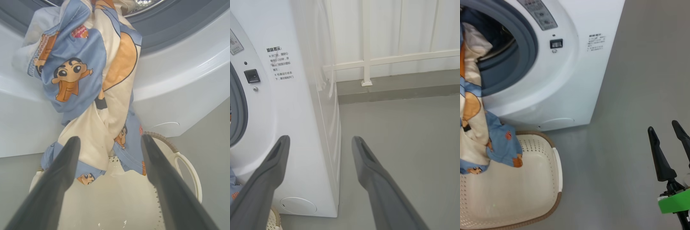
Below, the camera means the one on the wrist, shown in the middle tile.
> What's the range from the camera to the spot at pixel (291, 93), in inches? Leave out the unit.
9.5
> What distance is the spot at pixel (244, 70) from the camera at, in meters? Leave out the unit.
0.240
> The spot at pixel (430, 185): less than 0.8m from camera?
yes
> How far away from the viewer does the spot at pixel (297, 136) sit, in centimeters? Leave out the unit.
28.4
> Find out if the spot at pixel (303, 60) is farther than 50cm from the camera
no
